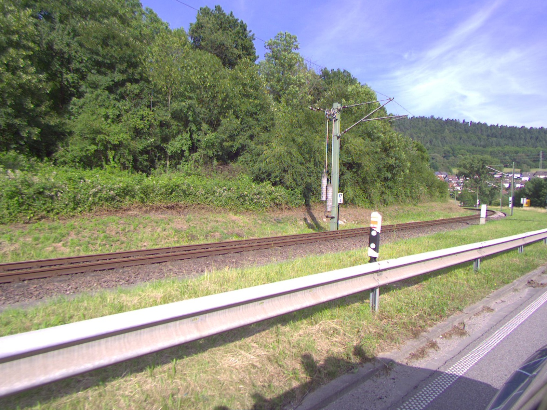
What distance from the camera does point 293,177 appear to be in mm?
29256

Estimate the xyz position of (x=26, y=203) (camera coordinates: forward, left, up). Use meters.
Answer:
(13.92, 10.53, 0.07)

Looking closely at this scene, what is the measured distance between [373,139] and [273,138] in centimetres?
1279

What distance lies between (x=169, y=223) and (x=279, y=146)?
16.3 m

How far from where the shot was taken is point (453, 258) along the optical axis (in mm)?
5947

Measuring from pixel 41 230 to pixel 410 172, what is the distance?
47307 millimetres

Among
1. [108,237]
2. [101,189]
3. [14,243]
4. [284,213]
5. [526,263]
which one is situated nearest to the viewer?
[526,263]

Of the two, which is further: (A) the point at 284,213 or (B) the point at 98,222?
(A) the point at 284,213

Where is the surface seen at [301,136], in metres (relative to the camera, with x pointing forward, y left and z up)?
(31.61, -2.61, 6.10)

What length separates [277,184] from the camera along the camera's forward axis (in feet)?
99.8

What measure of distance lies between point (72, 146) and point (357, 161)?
82.1 ft

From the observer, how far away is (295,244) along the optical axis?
11.9 metres

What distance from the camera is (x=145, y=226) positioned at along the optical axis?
1570 cm

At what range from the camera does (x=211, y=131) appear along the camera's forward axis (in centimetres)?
3229

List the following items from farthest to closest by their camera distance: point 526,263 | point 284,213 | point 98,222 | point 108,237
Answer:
point 284,213 > point 98,222 > point 108,237 > point 526,263

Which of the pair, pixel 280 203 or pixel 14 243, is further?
pixel 280 203

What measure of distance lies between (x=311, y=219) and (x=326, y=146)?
1007cm

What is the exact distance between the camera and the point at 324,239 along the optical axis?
43.7 ft

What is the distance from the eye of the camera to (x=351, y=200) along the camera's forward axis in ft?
116

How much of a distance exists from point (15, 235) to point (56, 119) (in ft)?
61.0

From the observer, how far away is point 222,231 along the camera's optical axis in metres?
17.8

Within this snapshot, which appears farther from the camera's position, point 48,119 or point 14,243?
point 48,119

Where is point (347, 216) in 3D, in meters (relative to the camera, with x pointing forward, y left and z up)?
(30.38, -6.55, -0.99)
